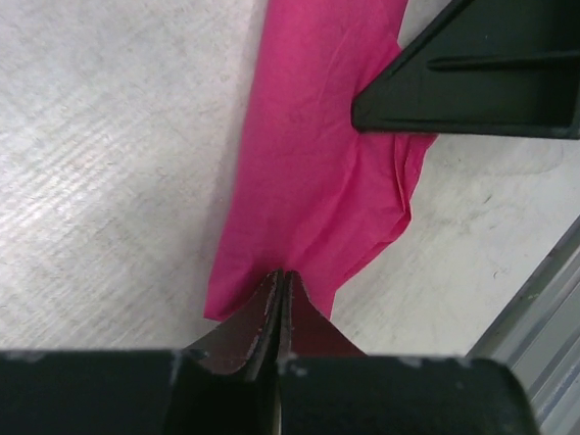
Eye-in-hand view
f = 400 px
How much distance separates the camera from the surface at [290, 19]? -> Depth: 6.0in.
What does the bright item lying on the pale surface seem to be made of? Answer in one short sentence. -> It seems to be made of soft fabric.
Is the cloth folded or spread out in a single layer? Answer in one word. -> Folded
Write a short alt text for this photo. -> Robot gripper over pink cloth on a table
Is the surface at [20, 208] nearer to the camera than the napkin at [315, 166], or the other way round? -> The surface at [20, 208], by the look of it.
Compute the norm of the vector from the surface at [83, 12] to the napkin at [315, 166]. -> The distance is about 3.8in.
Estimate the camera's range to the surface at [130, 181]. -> Somewhere near 5.8in.
